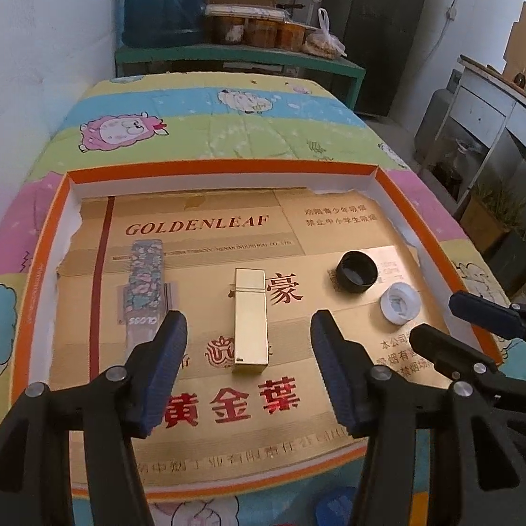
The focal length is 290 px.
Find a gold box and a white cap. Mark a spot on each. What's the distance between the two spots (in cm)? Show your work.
Gold box: pixel (252, 356), depth ≈ 14.3 cm
White cap: pixel (399, 302), depth ≈ 18.5 cm
Difference in the image plane ≈ 10.7 cm
Depth difference = 18.5 - 14.3 = 4.2 cm
Distance = √(difference in the image plane² + depth difference²) = √(10.7² + 4.2²) = 11.5 cm
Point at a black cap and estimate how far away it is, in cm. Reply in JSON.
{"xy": [355, 270], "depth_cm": 20.6}
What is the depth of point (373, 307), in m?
0.192
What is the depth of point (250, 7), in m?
0.704
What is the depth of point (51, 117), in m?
0.315
